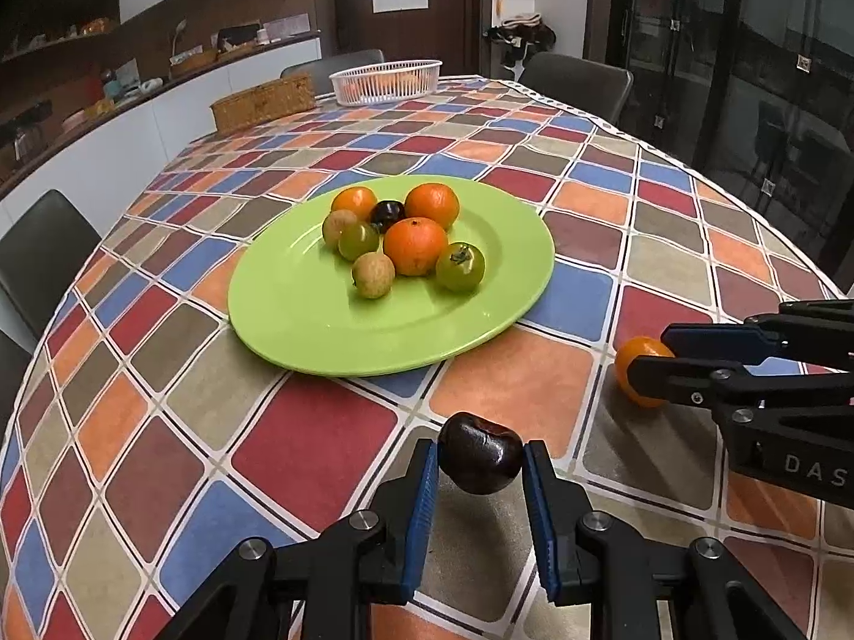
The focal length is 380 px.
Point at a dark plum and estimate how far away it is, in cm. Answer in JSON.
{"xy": [480, 452], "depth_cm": 11.5}
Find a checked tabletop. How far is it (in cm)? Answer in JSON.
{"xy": [313, 447], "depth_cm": 15.9}
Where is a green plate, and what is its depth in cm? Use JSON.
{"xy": [337, 331], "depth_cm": 19.2}
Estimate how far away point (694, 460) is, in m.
0.155
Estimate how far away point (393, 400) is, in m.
0.177
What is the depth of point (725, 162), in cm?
104.9
